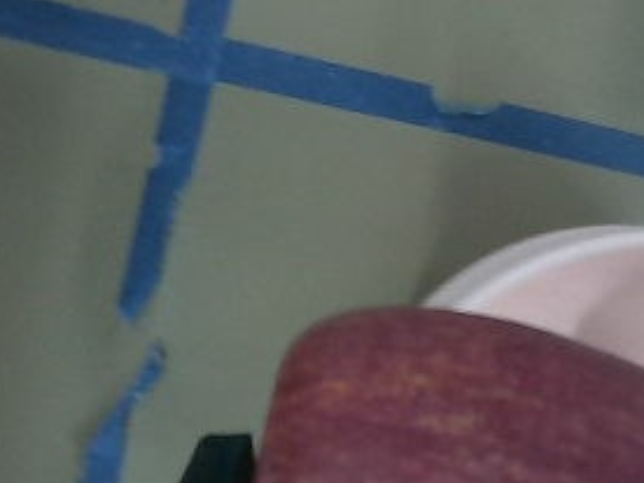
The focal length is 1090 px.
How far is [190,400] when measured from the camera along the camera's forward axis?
0.870 ft

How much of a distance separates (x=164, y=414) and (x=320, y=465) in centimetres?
14.1

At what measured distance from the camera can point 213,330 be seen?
0.858 ft

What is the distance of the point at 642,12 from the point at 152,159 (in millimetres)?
119

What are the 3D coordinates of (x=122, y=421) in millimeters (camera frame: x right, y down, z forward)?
(-47, 43, 265)

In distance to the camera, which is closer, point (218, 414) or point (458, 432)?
point (458, 432)

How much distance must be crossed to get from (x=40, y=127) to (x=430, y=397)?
0.139 m

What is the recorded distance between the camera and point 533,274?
24.3 centimetres

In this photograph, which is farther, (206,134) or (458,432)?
(206,134)

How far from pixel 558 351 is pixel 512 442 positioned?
0.025 meters

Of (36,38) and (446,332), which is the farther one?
(36,38)

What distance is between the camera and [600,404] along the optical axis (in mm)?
137

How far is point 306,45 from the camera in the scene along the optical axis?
246 mm

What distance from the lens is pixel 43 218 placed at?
9.83 inches

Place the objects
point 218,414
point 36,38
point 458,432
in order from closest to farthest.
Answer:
point 458,432 → point 36,38 → point 218,414

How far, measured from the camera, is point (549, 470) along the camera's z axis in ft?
0.413

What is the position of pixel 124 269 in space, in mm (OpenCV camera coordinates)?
(-45, 6, 255)

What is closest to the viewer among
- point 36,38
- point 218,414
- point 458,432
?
point 458,432

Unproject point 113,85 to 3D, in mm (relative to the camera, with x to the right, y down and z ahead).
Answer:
(-46, -34, 244)

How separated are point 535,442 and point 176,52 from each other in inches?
5.65

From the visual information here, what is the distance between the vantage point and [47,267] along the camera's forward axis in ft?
0.829

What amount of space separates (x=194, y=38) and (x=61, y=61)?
0.029 meters

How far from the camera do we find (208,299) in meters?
0.259
